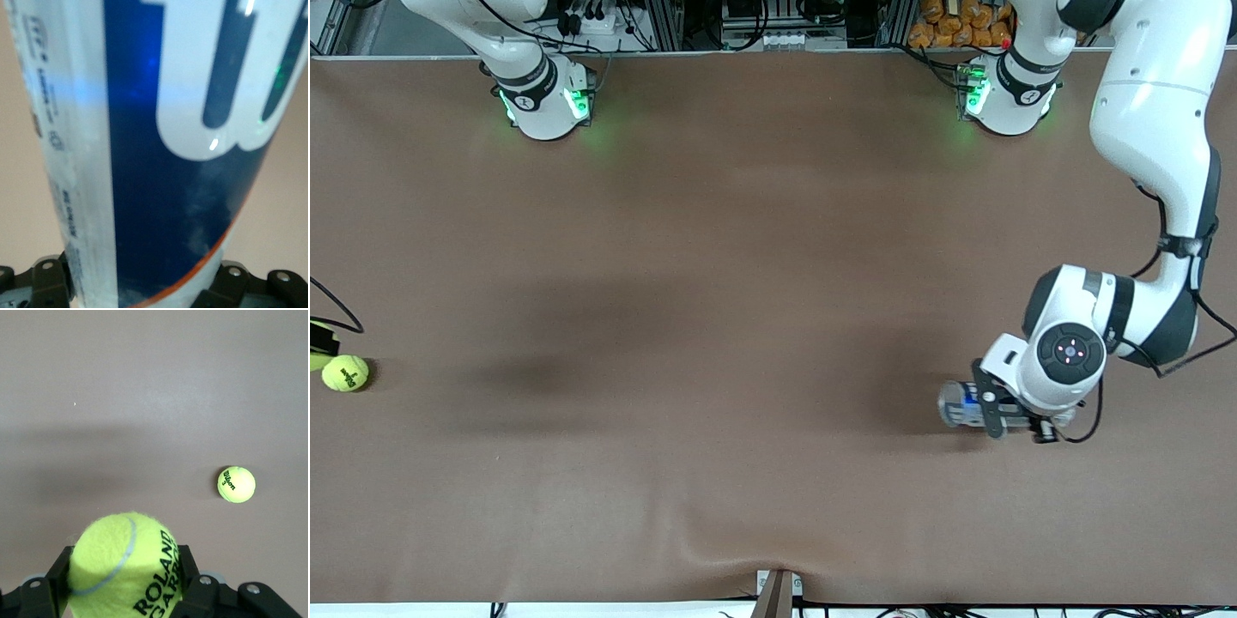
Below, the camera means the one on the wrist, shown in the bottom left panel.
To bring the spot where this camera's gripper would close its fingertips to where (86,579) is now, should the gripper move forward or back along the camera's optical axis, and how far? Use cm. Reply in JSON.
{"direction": "back", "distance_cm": 4.7}

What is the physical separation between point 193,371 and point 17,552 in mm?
504

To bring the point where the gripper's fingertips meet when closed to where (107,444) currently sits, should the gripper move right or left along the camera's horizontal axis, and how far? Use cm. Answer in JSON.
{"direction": "left", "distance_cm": 7.1}

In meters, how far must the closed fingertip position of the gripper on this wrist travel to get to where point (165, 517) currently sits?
0.353

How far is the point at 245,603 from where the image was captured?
0.328ft

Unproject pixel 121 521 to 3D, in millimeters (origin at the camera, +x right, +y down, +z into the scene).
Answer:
(-18, 31, 135)

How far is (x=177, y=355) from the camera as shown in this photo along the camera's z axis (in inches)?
17.87

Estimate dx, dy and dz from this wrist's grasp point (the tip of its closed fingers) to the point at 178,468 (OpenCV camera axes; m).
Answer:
(0.066, -0.052, 0.331)

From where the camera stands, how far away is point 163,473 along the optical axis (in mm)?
493

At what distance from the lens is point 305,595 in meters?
0.572

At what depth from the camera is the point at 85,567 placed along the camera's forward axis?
119 millimetres

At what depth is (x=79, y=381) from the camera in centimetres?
44.8

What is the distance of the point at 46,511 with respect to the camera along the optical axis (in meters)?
0.487

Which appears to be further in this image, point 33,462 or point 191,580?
point 33,462

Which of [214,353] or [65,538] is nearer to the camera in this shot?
[214,353]

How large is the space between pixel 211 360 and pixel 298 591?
53.8 centimetres

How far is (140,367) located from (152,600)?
41.6 cm

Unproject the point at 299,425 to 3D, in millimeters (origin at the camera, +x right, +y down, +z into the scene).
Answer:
(286, -75, 497)

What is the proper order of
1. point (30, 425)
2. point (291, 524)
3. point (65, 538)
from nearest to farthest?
point (30, 425) < point (65, 538) < point (291, 524)

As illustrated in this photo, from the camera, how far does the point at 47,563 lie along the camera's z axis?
1.667 feet

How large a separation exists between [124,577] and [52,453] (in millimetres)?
407

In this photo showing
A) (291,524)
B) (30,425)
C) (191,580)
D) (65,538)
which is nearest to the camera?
(191,580)

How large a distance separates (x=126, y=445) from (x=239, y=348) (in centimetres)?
27.5

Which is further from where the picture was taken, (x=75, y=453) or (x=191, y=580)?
(x=75, y=453)

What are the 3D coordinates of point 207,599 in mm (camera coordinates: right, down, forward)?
(21, 54, 98)

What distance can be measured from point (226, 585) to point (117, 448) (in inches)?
15.17

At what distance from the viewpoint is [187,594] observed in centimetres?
10.2
